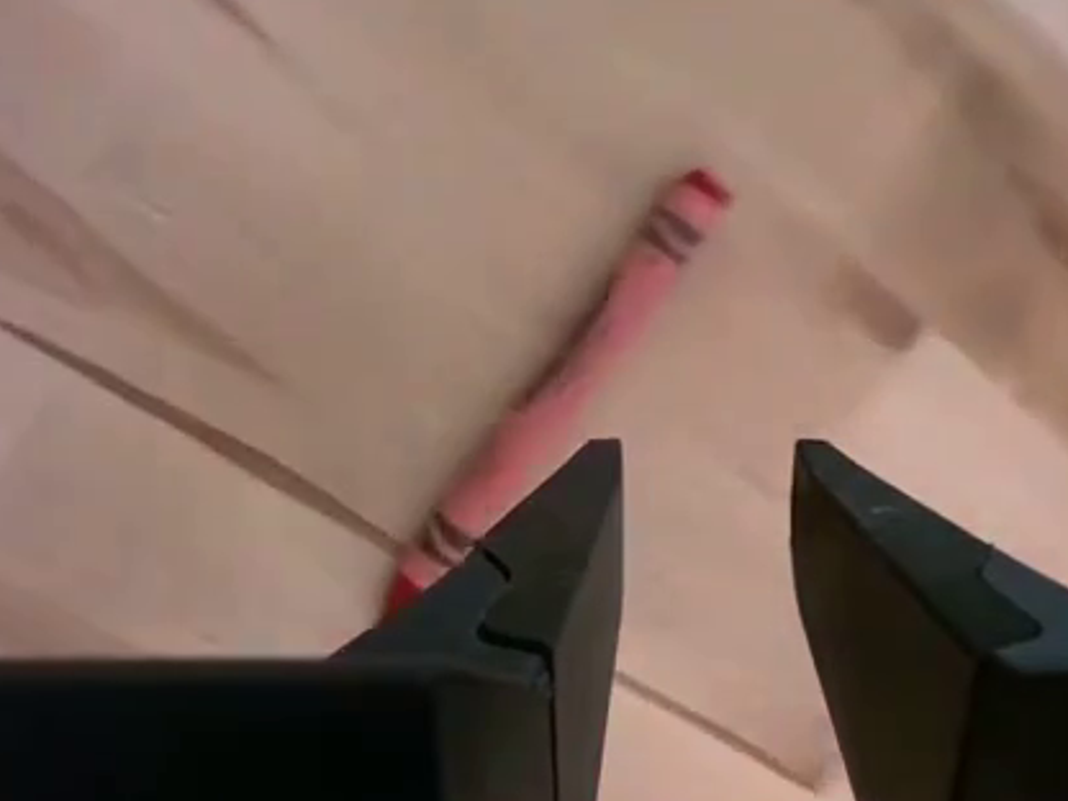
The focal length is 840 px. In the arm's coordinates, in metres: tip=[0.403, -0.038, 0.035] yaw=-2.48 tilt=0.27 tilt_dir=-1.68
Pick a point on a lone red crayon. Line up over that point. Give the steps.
Lone red crayon: at (578, 373)
Where the gripper would land: (660, 417)
Error right in the picture ~ -0.015 m
Error up in the picture ~ 0.009 m
Picture right, in the arm's axes = (cos(yaw), sin(yaw)) = (cos(-2.48), sin(-2.48)) = (-0.789, -0.614)
Picture up, in the arm's axes = (-sin(yaw), cos(yaw)) = (0.614, -0.789)
Move = error right * picture right + error up * picture up = -0.015 * (-0.789, -0.614) + 0.009 * (0.614, -0.789) = (0.017, 0.002) m
Goal = tip + move = (0.403, -0.038) + (0.017, 0.002) = (0.420, -0.036) m
Distance to move = sqrt(0.017**2 + 0.002**2) = 0.017 m
Lined up before the move (within 0.02 m)? 0.017 < 0.02, so yes
